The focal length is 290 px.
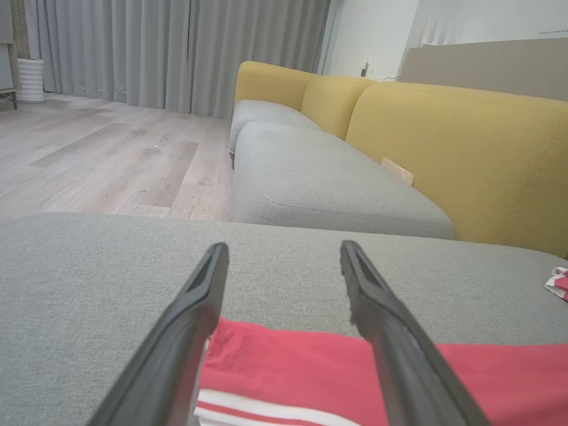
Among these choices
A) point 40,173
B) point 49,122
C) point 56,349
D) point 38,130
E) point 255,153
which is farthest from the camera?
point 49,122

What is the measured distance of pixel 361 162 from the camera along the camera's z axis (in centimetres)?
108.0

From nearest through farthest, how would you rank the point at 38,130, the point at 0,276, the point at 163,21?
the point at 0,276 < the point at 38,130 < the point at 163,21

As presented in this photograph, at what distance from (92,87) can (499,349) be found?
4171mm

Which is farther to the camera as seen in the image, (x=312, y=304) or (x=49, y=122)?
(x=49, y=122)

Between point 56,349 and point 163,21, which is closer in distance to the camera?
point 56,349

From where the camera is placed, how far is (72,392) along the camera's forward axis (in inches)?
7.25

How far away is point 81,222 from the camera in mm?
393

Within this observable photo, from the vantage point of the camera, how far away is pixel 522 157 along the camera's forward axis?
26.92 inches

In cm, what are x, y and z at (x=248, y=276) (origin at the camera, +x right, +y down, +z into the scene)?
(-4.1, 7.1, 32.5)

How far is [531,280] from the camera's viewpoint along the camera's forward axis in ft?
1.466

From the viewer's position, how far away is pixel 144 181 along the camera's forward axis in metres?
1.461

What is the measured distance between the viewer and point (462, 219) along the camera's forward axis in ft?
2.674

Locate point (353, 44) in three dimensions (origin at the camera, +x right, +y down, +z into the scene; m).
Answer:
(0.607, -1.479, 2.569)

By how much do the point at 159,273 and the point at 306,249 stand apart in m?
0.193

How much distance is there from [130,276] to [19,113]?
283.8 cm

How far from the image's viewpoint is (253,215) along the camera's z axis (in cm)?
69.3

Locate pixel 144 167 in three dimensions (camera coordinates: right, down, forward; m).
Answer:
(-0.796, -0.261, 1.642)

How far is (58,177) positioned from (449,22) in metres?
2.269

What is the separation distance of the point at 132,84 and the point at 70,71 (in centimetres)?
66.7

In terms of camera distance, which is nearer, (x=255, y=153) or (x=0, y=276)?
(x=0, y=276)

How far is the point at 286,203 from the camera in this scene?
2.223ft

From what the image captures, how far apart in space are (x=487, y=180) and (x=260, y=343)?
0.797 metres
